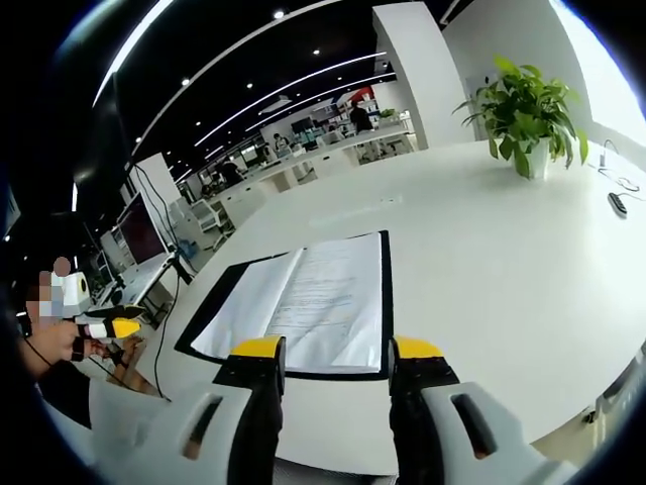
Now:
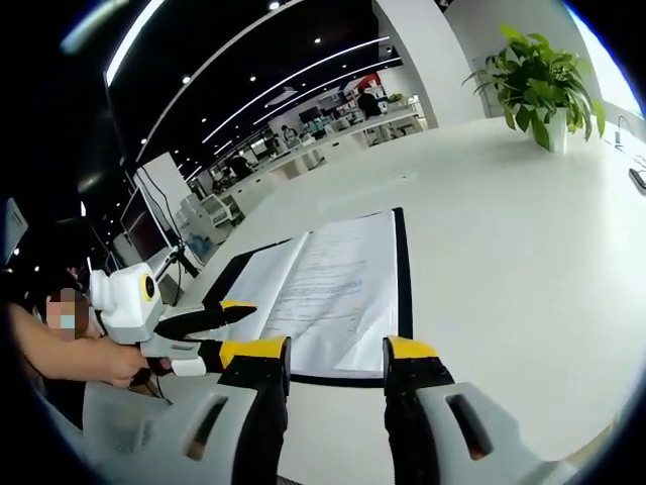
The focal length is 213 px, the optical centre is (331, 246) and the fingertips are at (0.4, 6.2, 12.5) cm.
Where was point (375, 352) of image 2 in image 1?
[366, 351]
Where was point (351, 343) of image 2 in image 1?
[344, 344]
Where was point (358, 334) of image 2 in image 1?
[350, 338]
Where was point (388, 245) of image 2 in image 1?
[374, 264]
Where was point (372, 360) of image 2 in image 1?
[363, 357]
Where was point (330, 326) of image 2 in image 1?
[326, 332]
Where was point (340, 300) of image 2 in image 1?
[334, 310]
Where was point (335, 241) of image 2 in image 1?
[328, 259]
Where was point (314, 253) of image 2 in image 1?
[309, 268]
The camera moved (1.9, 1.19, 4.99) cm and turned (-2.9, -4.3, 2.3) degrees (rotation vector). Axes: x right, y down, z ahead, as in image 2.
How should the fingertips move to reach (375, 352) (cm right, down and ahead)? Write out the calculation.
In image 1: (366, 351)
Lens distortion: too large to triangulate
Estimated depth ≈ 18.1 cm
Right of the camera ≈ 4.2 cm
Down from the camera ≈ 9.9 cm
From the fingertips = (right, down, depth) − fingertips = (4.2, 9.9, 18.1) − (0.4, 6.2, 12.5) = (3.8, 3.7, 5.6) cm
Would closing now pinch that exact spot? no
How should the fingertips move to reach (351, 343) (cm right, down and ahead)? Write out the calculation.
In image 1: (344, 344)
Lens distortion: small
With the camera's turn undone = (344, 344) rotated by (2.9, 4.3, -2.3) degrees = (363, 331)
Shift in x = 363 − 351 = 12 px
Pixels from centre = 363 − 331 = 32 px
Depth = (focal length × move right − pixels from centre × move ahead) / shift = (213 × 1.9 − 32 × 4.99) / 12 = (404.7 − 159.68) / 12 = 245.02 / 12 = 20.4 cm
Right of the camera ≈ 2.1 cm
Down from the camera ≈ 9.9 cm
From the fingertips = (right, down, depth) − fingertips = (2.1, 9.9, 20.4) − (0.4, 6.2, 12.5) = (1.7, 3.7, 7.9) cm
Would closing now pinch that exact spot? no
